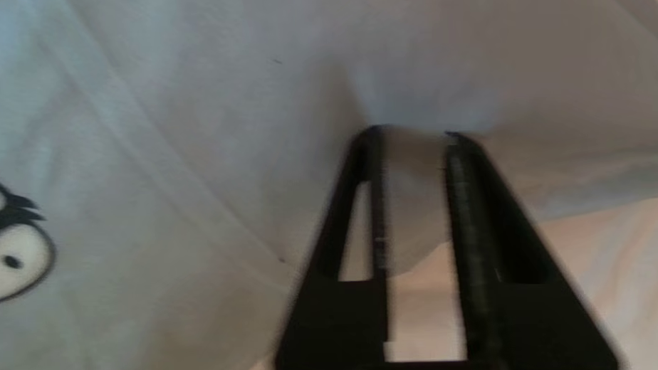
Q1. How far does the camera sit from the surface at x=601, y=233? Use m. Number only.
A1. 0.236

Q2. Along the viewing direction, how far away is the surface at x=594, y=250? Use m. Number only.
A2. 0.238

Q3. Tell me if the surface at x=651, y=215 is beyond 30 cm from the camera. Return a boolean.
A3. false

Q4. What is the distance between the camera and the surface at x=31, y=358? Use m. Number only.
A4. 0.162

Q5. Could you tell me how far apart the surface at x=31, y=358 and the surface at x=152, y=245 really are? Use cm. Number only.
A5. 5.4

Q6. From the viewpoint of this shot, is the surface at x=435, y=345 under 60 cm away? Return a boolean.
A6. true

